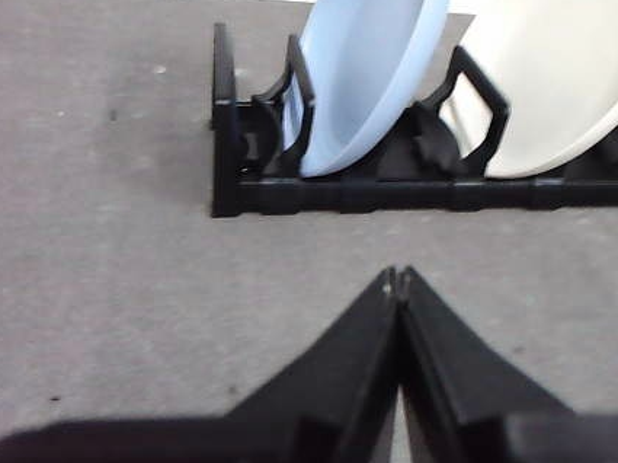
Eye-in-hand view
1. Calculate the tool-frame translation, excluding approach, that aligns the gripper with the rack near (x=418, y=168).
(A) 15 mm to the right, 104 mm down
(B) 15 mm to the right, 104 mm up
A
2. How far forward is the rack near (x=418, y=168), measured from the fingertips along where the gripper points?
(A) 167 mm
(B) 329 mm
B
